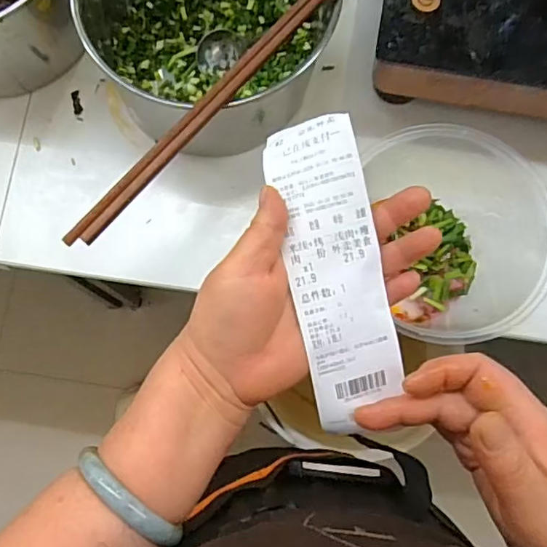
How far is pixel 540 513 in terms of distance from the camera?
0.846 ft

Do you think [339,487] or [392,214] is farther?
[339,487]

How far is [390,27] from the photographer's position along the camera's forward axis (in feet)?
1.54

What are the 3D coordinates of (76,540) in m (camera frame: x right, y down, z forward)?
(-0.098, 0.132, 0.263)

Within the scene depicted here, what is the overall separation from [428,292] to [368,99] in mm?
208

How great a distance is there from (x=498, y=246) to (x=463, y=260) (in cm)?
4.8

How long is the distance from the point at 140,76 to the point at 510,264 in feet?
1.33

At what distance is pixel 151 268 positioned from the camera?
20.93 inches

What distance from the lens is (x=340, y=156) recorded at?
30.9cm

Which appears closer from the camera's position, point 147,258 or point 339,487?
point 339,487

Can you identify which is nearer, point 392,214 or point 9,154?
point 392,214

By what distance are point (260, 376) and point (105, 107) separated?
370 millimetres

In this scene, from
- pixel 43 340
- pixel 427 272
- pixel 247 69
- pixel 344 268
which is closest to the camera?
pixel 344 268

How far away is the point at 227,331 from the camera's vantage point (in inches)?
11.35

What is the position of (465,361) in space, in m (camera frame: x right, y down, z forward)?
(0.103, 0.048, 0.306)

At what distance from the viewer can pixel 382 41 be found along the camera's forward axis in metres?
0.47

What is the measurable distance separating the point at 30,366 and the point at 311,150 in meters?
1.14

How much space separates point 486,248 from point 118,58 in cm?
40.8

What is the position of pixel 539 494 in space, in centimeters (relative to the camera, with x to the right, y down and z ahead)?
(12.0, 10.0, 25.9)

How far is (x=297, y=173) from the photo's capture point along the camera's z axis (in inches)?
12.35

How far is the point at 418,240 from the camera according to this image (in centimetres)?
31.1

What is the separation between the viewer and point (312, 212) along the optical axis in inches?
12.15

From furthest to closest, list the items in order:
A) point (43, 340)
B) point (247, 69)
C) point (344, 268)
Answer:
point (43, 340) > point (247, 69) > point (344, 268)
